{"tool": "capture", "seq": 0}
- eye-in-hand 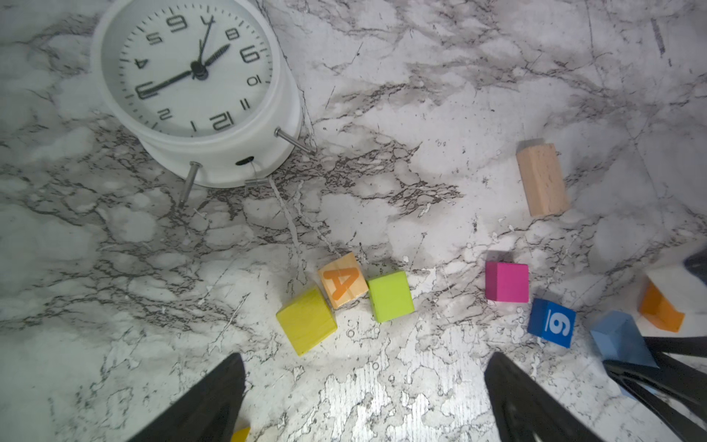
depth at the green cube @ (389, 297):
19 centimetres
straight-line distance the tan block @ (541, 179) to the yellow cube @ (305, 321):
22 centimetres
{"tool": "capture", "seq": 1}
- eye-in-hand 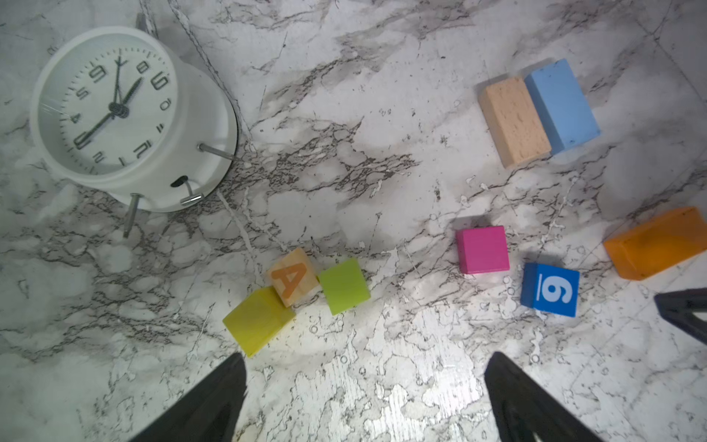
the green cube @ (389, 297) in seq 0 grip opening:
3 centimetres
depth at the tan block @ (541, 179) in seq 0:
22 centimetres
